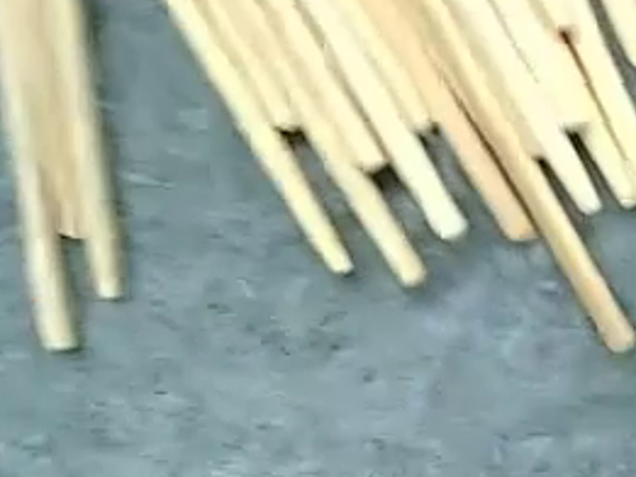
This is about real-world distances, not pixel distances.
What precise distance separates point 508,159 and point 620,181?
0.021 m

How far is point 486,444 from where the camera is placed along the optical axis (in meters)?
0.226

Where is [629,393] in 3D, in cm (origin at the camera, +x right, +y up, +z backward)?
(6.3, -3.1, -21.8)

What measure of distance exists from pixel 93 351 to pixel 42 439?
25 millimetres

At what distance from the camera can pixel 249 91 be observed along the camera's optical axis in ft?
0.678

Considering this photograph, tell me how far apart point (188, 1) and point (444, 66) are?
0.046 m

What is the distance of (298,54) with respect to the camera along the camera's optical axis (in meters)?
0.199

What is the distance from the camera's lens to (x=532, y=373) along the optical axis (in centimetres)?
22.0

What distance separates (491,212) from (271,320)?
49 millimetres

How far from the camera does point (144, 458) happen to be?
23.8 cm

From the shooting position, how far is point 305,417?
9.02 inches

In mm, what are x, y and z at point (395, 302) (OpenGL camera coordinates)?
(16, -13, -221)

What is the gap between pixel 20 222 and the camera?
223mm

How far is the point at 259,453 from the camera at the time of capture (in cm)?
23.3

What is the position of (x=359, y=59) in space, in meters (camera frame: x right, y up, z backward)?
(0.007, 0.031, -0.198)

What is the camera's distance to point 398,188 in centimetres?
21.5

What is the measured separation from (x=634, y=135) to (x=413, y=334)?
58 mm

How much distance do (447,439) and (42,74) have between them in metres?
0.105
